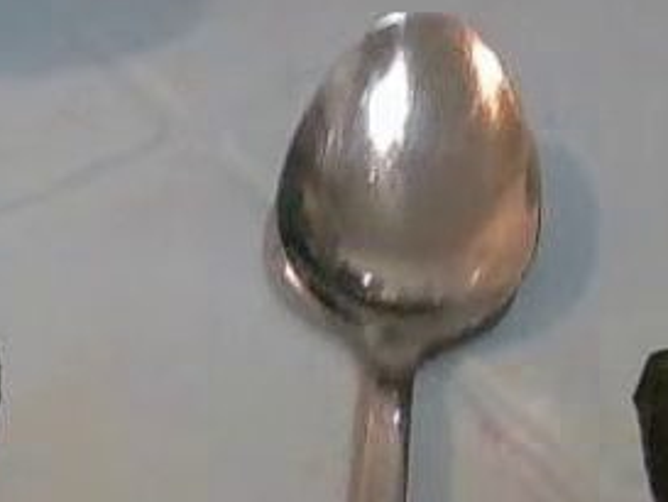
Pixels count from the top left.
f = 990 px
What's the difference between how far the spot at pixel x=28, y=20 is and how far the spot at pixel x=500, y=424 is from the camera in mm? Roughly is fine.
~93 mm
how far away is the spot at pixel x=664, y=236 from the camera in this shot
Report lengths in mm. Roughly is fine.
~173 mm
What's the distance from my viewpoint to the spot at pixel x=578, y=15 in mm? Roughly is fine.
~242 mm
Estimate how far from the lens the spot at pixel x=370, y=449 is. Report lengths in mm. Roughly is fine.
~131 mm
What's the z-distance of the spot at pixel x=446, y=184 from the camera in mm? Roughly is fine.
~150 mm
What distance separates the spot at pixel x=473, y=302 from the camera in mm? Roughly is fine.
~147 mm
